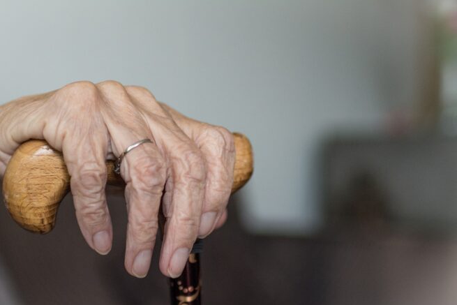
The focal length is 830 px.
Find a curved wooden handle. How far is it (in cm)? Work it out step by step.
Position in the image: (51, 181)
Endpoints: (3, 189), (252, 158)
Span in pixels = √((252 - 3)² + (189 - 158)²) = 251 px
True span ≈ 10.6 cm
Depth = focal length × true span / span in pixels = 830 × 10.6 / 251 = 35.1 cm
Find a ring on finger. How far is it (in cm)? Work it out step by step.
Position in the image: (128, 151)
Endpoints: (114, 167), (146, 137)
Span in pixels = √((146 - 114)² + (167 - 137)²) = 44 px
True span ≈ 1.9 cm
Depth = focal length × true span / span in pixels = 830 × 1.9 / 44 = 35.8 cm
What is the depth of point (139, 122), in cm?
37.5
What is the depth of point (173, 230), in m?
0.367
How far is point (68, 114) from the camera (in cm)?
36.3
